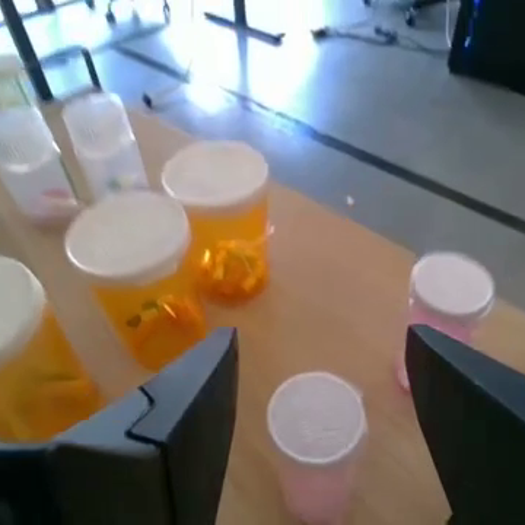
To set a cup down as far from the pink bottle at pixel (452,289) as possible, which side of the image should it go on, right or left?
left

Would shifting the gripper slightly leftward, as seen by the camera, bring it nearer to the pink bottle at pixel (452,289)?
no

